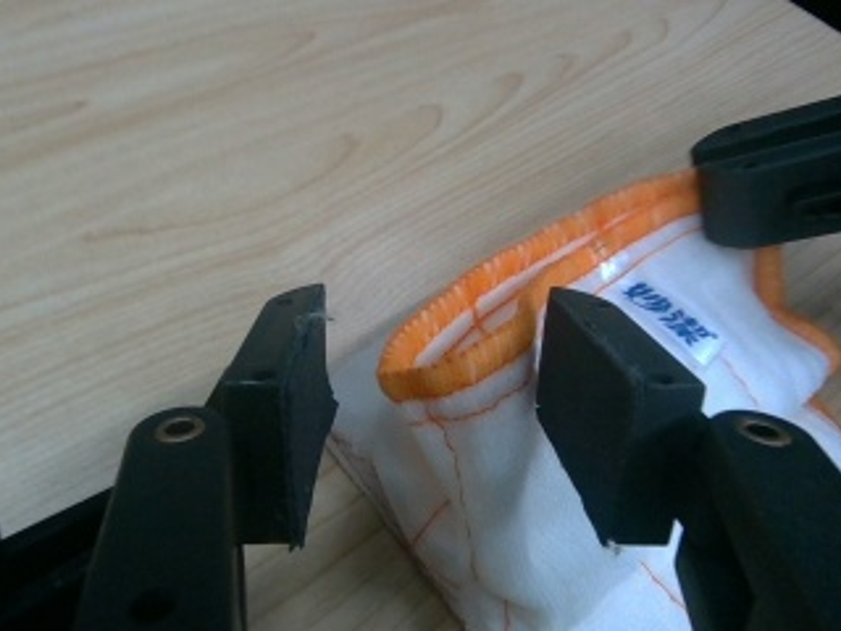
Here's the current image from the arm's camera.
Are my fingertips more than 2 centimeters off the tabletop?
Yes.
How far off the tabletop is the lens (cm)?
14.3 centimeters.
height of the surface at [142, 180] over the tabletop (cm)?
0.0 centimeters.
